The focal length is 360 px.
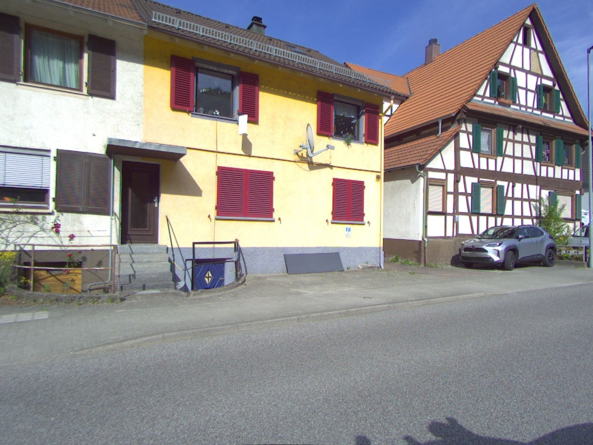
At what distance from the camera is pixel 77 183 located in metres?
7.80

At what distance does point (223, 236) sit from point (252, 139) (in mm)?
2708

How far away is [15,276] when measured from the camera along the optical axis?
7.26m

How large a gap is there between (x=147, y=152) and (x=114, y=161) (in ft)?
2.67

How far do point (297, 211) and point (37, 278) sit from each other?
655cm

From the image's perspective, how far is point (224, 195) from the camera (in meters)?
9.58

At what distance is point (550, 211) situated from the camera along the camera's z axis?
17.1m

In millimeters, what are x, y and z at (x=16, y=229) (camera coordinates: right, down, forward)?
(-5788, 139, 7349)

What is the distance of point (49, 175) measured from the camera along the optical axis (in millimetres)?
7640

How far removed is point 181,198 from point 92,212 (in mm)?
2001

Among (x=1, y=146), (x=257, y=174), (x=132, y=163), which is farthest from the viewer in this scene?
(x=257, y=174)

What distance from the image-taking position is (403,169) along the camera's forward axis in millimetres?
15169

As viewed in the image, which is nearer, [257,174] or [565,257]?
[257,174]

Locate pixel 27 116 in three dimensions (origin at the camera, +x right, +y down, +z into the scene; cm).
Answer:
(-564, -214, 747)

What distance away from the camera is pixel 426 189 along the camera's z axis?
14.7 metres

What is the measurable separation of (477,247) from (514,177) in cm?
579

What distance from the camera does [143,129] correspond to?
28.4 ft

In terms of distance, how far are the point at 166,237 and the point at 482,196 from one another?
13554 mm

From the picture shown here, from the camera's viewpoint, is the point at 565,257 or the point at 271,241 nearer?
the point at 271,241

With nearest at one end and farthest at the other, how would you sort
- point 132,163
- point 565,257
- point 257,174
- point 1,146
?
point 1,146
point 132,163
point 257,174
point 565,257

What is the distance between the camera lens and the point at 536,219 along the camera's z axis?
17580 millimetres

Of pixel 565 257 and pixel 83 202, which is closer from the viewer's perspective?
pixel 83 202

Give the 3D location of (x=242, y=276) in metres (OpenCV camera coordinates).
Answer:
(-1.35, 1.30, 9.14)
